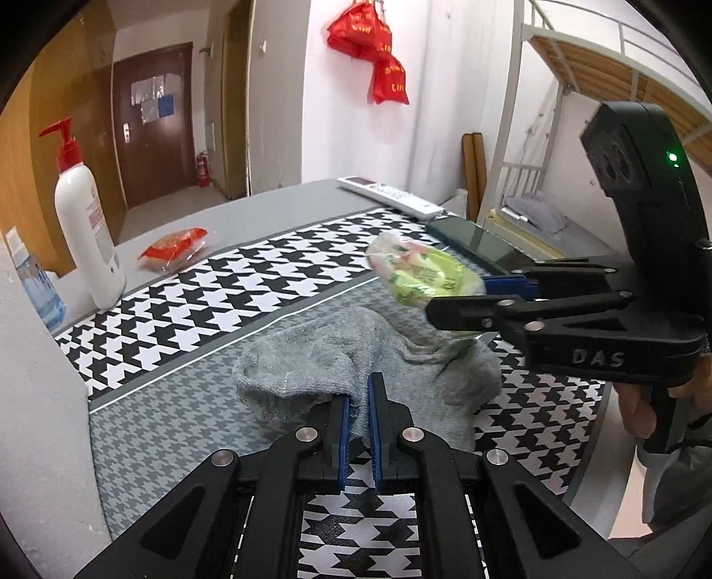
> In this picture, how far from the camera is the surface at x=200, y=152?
263.7cm
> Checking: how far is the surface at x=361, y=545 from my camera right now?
9.4cm
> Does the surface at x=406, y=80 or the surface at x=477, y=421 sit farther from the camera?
the surface at x=406, y=80
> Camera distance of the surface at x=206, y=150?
264.7cm
